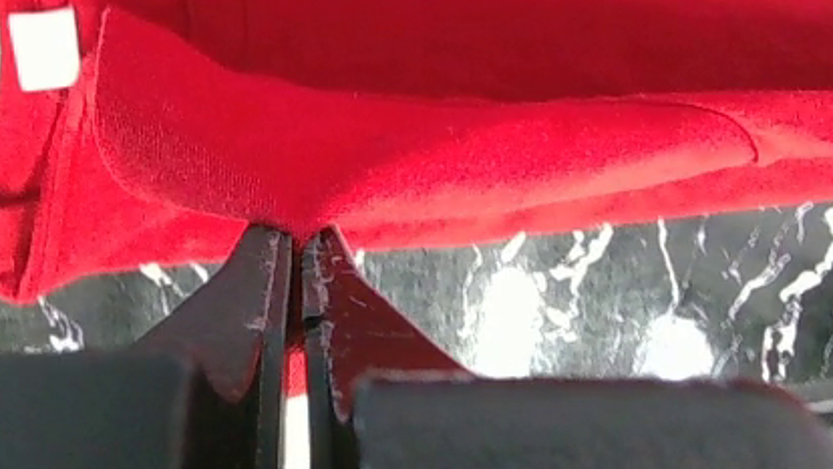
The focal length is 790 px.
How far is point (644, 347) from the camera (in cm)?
40.7
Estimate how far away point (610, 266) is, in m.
0.375
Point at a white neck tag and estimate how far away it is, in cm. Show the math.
Location: (41, 51)
Edge pixels: (41, 12), (48, 88)
Size in pixels = sqrt((48 - 41)**2 + (88 - 12)**2) = 76 px
Real size ~ 2.6 cm
Depth = focal length * real size / size in pixels = 790 * 2.6 / 76 = 27.0 cm
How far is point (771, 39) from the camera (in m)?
0.321
